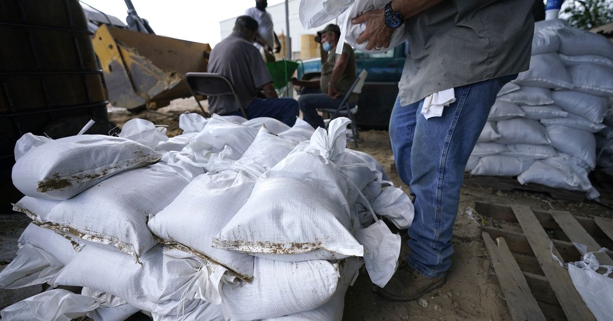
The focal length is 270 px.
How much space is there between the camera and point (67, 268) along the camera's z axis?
3.19ft

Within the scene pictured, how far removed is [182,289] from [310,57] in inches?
414

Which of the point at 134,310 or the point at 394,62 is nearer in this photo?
the point at 134,310

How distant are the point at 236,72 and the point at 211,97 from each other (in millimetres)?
426

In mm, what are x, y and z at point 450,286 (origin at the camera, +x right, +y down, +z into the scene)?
(656, 575, 1229)

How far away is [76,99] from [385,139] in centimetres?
327

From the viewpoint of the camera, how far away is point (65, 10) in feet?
5.40

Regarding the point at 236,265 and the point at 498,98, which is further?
the point at 498,98

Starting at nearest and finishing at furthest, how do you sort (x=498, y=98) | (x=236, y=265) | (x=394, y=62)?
(x=236, y=265), (x=498, y=98), (x=394, y=62)

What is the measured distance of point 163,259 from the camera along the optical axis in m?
0.92

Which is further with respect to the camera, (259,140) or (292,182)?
(259,140)

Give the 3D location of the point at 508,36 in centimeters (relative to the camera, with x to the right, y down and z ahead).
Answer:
(64, -39, 85)

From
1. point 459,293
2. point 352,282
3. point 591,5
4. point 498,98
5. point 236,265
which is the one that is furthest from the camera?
point 591,5

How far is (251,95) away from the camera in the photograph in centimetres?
261

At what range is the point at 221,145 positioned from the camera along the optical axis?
4.58 feet

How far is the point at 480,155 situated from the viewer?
7.21 ft

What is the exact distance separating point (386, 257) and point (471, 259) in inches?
31.3

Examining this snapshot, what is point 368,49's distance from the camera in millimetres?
1103

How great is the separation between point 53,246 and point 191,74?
1.52m

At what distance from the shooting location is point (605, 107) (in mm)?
2018

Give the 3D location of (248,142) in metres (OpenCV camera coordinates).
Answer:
(-0.32, -0.10, 1.51)

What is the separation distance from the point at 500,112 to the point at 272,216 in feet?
6.87

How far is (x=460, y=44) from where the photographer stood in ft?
2.94
